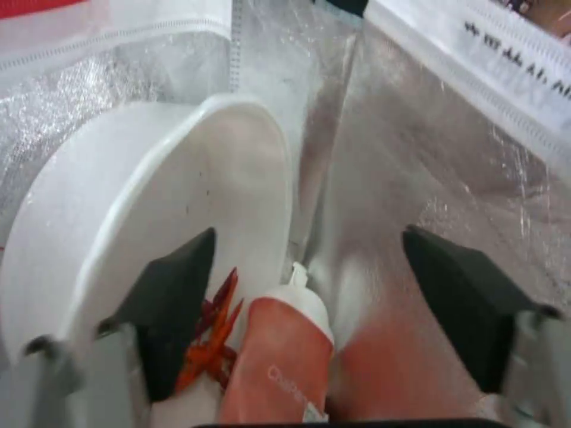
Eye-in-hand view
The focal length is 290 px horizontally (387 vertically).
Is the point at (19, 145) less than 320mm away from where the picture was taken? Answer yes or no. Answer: yes
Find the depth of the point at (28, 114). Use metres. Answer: approx. 0.159m
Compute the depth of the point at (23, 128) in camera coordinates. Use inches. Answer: approx. 6.3in
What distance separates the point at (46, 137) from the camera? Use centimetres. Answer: approx. 17.1cm
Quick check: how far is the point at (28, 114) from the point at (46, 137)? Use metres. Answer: approx. 0.013m
